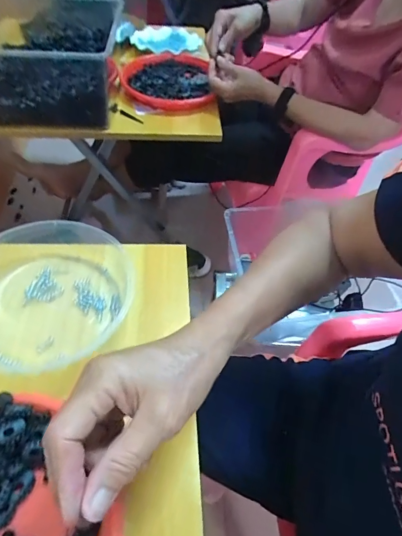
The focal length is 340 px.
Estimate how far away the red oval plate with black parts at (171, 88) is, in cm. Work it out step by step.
Endpoints: (120, 82), (207, 71)
Actual size ≈ 20.8 cm
Size in the image = √((207 - 120)² + (82 - 71)²) = 88 px
Distance = focal length × actual size / size in the image = 340 × 20.8 / 88 = 80.4 cm
